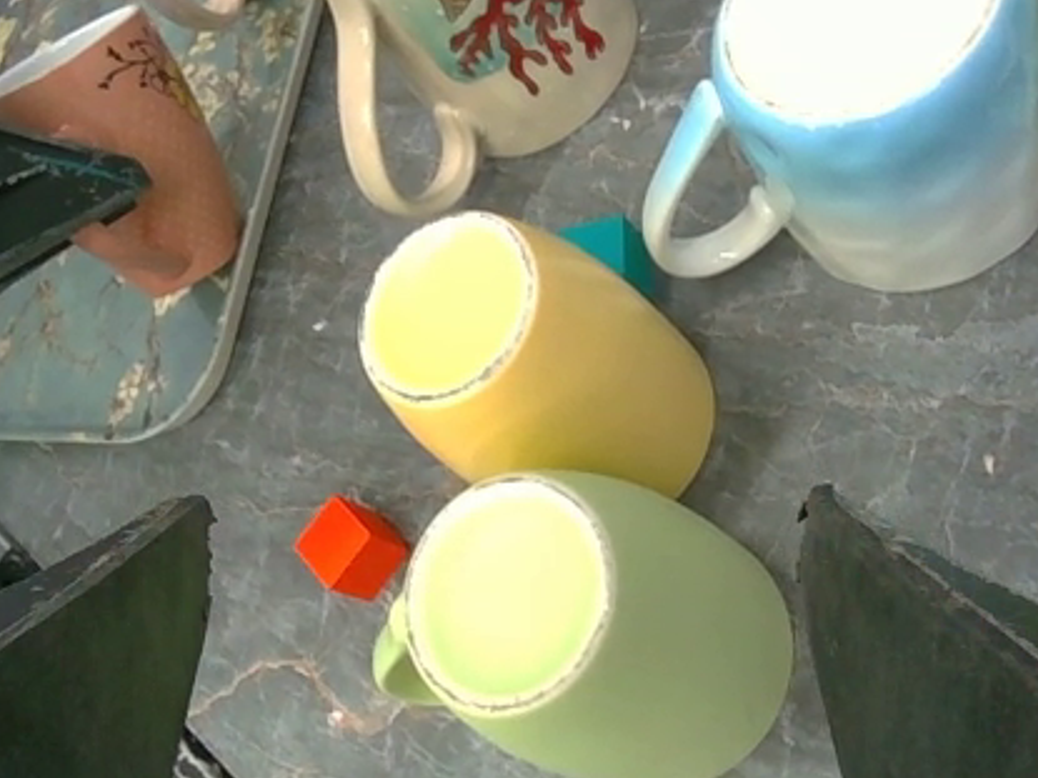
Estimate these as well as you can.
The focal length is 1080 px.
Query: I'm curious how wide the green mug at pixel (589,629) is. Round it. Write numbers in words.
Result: Seven centimetres
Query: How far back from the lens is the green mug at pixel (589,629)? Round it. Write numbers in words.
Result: Twenty-four centimetres
